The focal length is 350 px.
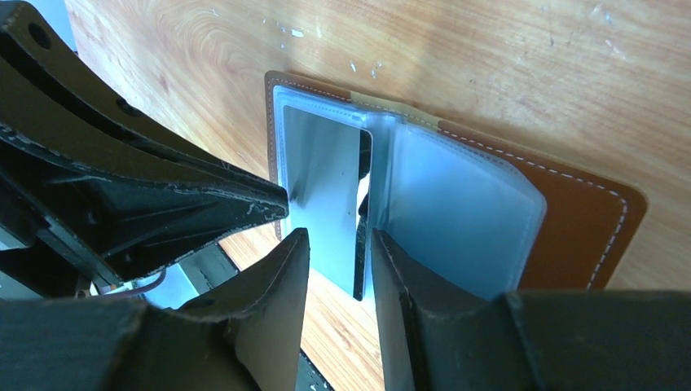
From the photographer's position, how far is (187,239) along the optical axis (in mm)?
163

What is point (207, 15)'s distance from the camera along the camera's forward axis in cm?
21.3

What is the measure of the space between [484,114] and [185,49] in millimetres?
227

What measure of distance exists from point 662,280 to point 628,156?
0.033m

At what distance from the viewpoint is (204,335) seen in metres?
0.047

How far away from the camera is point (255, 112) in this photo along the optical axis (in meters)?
0.206

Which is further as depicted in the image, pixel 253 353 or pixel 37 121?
pixel 37 121

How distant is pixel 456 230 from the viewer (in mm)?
120

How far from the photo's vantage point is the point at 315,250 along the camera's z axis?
0.187m

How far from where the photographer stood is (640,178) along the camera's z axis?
8.5cm

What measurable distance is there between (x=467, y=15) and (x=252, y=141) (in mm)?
151

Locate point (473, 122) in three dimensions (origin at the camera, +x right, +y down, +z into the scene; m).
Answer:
(0.042, -0.023, 0.111)

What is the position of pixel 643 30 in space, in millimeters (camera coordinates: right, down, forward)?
(67, -36, 77)

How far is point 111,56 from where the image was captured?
40.2cm

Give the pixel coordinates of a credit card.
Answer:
[363,228]

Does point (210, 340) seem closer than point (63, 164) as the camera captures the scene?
Yes

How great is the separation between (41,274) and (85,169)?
0.050 metres

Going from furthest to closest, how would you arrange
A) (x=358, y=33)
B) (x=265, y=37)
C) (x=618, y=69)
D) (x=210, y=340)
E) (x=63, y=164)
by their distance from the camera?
(x=265, y=37), (x=358, y=33), (x=63, y=164), (x=618, y=69), (x=210, y=340)
